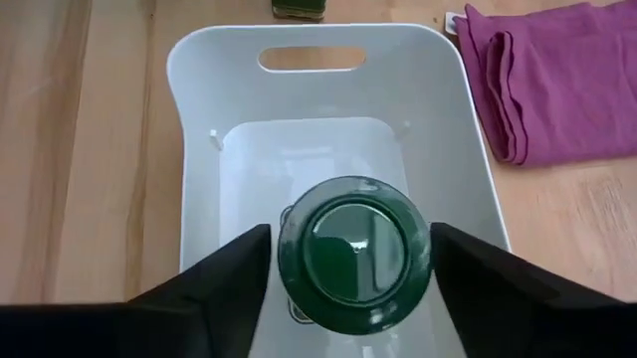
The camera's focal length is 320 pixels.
**Question:** Find the real distance, not the image one, between the spot at pixel <41, 242> and the spot at pixel <13, 188>. Give it in mm. No need to be exact.
**Answer:** Roughly 41 mm in a straight line.

**Question:** How far do you reckon the spot at pixel <25, 135> is from the spot at pixel <230, 135> (mm)? No need to be exact.
**Answer:** I'd say 134 mm.

**Question:** What is the depth value of the spot at pixel <25, 135> (mm)? No need to be exact.
**Answer:** Its depth is about 210 mm.

